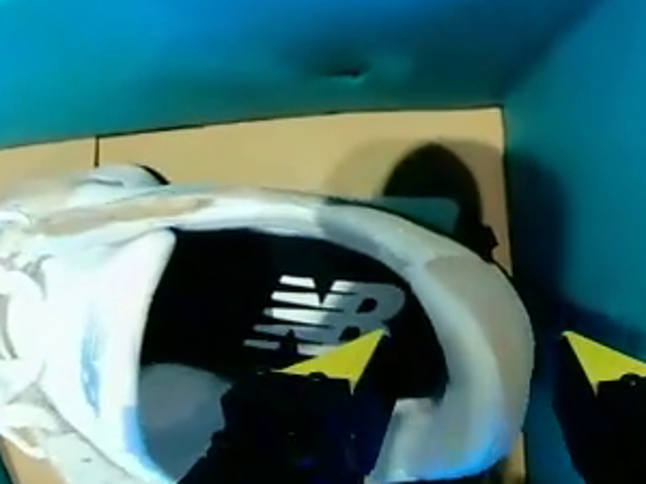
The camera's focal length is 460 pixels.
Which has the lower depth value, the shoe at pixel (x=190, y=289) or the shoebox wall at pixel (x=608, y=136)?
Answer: The shoebox wall, I think.
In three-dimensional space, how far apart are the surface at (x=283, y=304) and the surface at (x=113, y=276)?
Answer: roughly 7.2 cm
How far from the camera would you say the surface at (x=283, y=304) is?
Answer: Roughly 16.4 cm.
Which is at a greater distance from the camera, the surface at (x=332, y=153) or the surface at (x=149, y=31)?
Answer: The surface at (x=332, y=153) is more distant.
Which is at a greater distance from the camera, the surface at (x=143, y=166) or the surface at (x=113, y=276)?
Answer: It would be the surface at (x=143, y=166).
